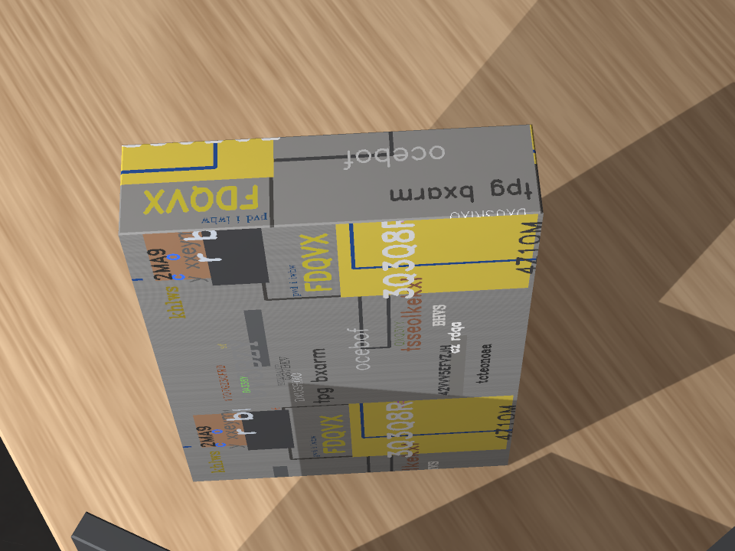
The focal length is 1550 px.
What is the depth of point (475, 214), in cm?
71.5
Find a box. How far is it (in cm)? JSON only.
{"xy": [337, 295], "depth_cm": 77.2}
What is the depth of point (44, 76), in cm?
113.0
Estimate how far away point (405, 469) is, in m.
0.965
